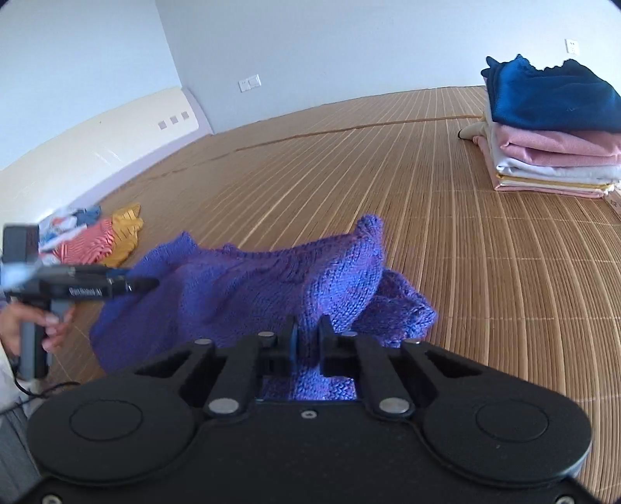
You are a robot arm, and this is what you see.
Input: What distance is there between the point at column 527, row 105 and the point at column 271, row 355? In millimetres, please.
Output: Roughly 358 millimetres.
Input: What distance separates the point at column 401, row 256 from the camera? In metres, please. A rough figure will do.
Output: I'd estimate 0.25 metres.
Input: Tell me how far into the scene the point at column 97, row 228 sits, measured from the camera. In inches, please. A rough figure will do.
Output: It's 21 inches away.
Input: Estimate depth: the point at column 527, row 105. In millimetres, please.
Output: About 225 millimetres from the camera.
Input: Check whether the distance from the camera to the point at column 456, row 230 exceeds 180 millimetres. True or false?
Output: true
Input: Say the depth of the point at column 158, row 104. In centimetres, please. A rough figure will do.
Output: It's roughly 164 centimetres from the lens.
